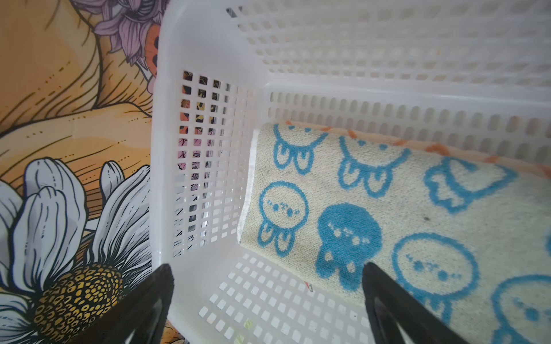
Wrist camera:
Q: As seen in the picture, which way should the gripper move horizontally to close the gap between itself and the orange towel at x=438, y=147?
A: Right
Q: Must the blue towel at x=417, y=223 travel right to line up horizontally with the gripper, which stays where it is? Yes or no?
A: No
Q: Which direction in the image, down or up, should the orange towel at x=438, y=147 be moved toward the blue towel at x=417, y=223?
A: Down
Q: Picture the gripper moving 0.06 m forward the way it points: would its fingertips end up past the blue towel at x=417, y=223? Yes or no?
A: Yes
